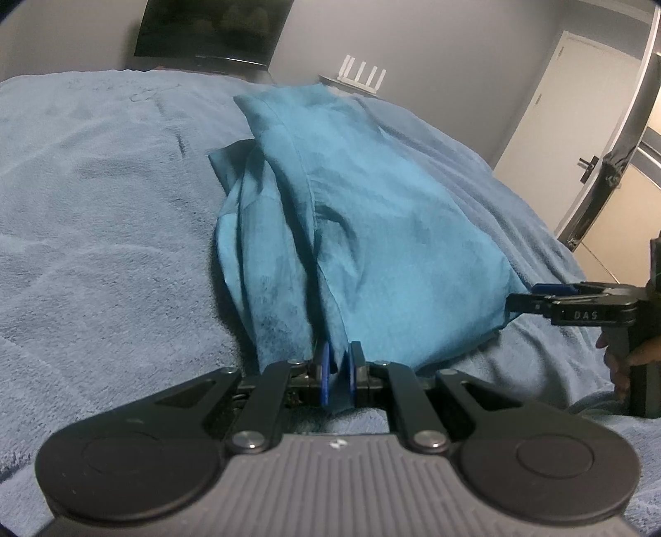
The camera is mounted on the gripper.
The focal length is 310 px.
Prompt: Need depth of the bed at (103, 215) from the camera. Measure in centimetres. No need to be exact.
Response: Somewhere near 21 cm.

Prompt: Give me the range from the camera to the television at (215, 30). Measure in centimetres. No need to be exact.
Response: Somewhere near 109 cm.

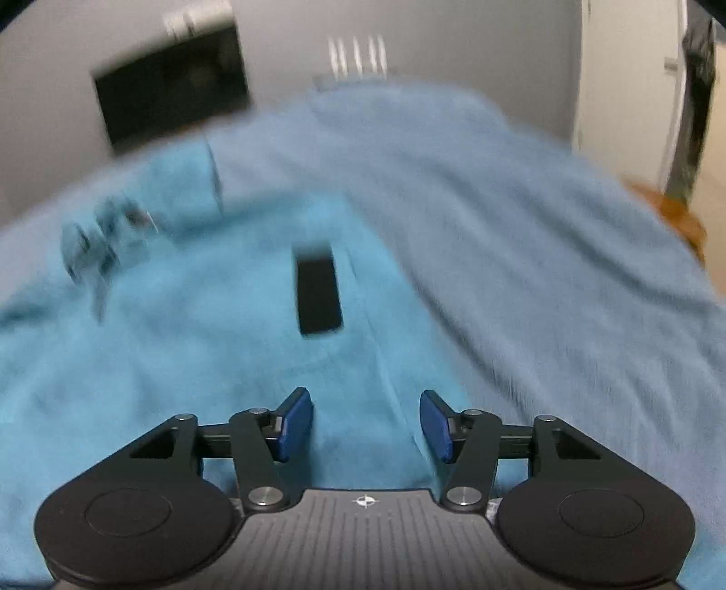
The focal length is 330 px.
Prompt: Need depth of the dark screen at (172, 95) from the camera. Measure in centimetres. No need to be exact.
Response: Somewhere near 115 cm.

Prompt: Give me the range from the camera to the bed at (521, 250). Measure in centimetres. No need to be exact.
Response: Somewhere near 23 cm.

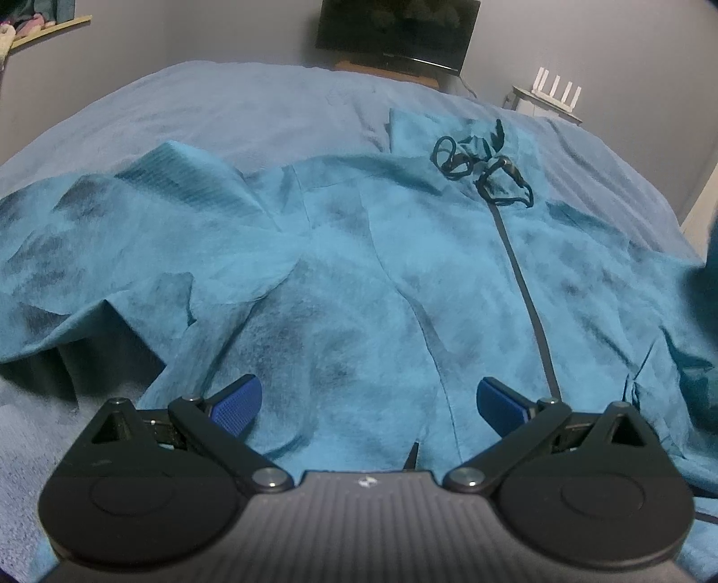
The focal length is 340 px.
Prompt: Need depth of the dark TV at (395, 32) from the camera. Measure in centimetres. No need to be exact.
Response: Somewhere near 129 cm.

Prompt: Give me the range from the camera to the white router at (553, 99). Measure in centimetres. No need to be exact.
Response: Somewhere near 144 cm.

